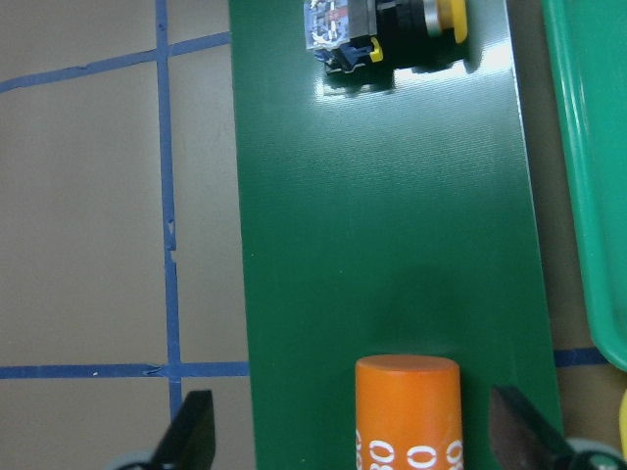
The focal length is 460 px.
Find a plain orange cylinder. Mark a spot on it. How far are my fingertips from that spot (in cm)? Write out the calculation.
Where the fingertips would meet: at (349, 399), depth: about 16.0 cm
Plain orange cylinder: at (408, 394), depth: about 19.4 cm
Forward = object depth - fingertip depth = 19.4 - 16.0 = 3.4 cm
Right of the fingertips: about 2.8 cm
Down from the fingertips: about 1.0 cm
Distance = sqrt(forward^2 + right^2 + down^2) = sqrt(3.4^2 + 2.8^2 + 1.0^2) = 4.5 cm
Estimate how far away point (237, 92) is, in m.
0.267
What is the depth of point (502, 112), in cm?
22.7
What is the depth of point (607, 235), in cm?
26.2
